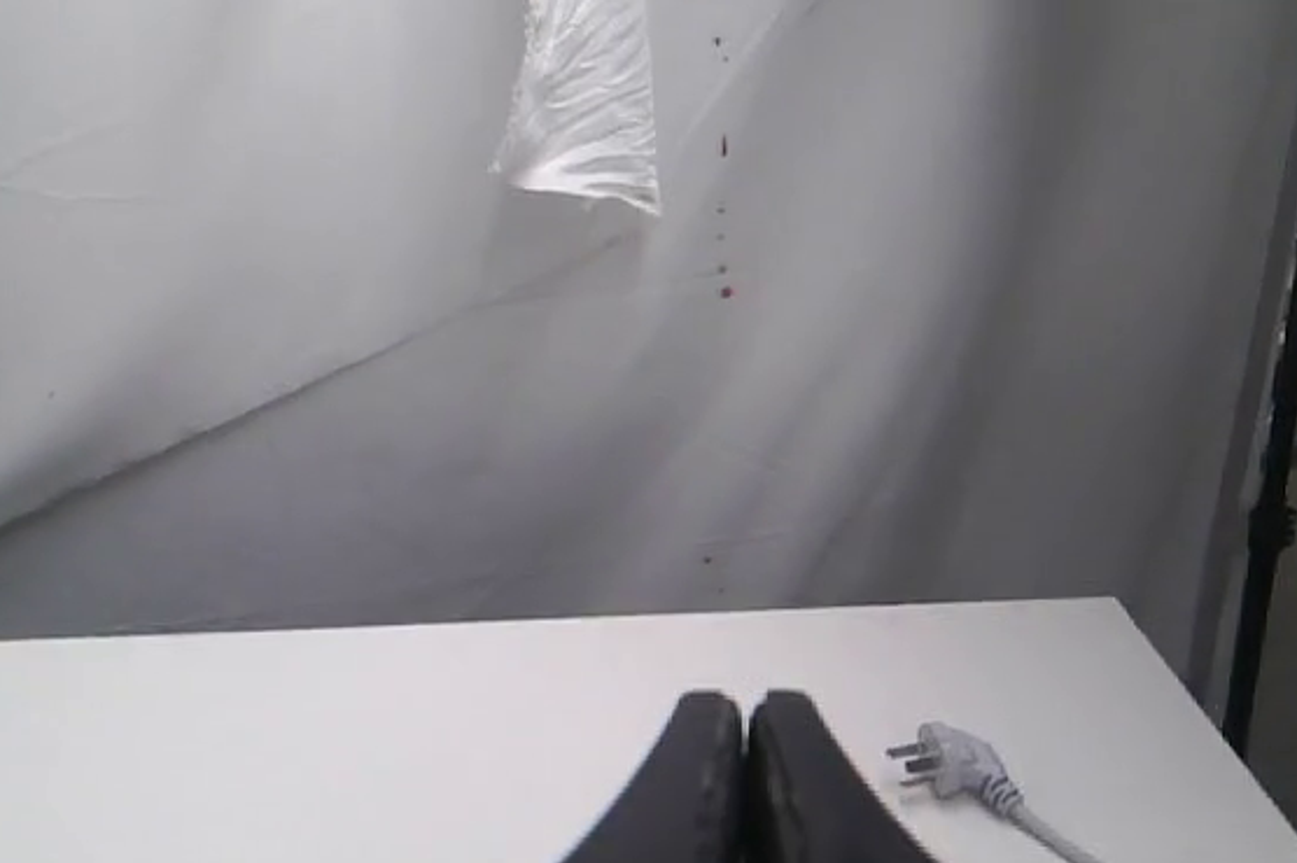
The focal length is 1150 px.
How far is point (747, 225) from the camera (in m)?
0.915
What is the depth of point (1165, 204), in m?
0.922
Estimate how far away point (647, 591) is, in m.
1.044
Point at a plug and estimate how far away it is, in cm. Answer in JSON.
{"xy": [950, 759], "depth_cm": 56.0}
